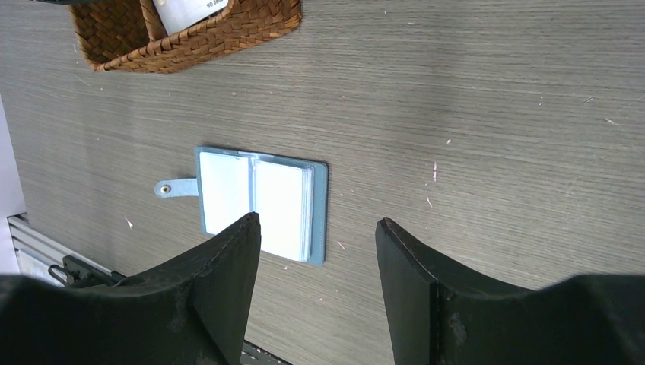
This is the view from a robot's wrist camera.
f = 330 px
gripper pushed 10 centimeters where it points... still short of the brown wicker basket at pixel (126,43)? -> Yep
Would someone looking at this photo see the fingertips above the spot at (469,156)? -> Nope
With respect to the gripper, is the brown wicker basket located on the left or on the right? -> Left
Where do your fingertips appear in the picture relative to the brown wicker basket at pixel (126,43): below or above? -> Below
